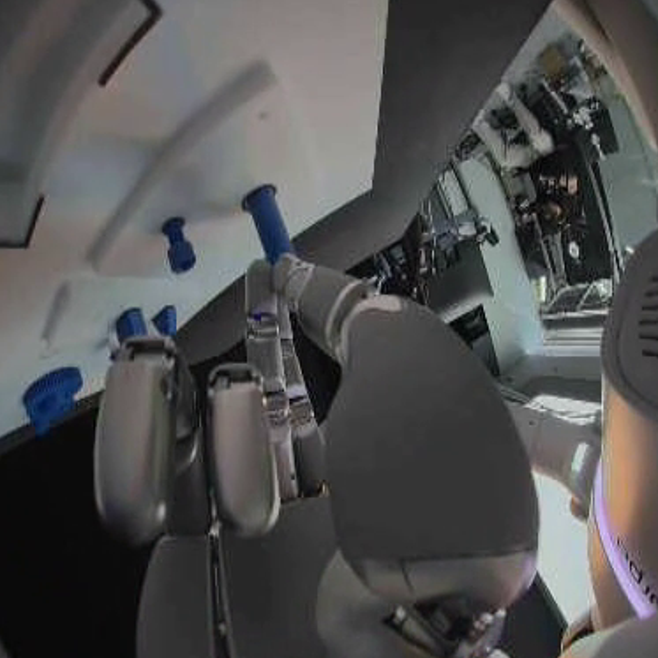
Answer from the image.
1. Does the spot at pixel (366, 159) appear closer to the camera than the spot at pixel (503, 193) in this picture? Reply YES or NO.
YES
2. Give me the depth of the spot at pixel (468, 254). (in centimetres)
132.5 cm
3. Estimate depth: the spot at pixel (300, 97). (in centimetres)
8.7 cm
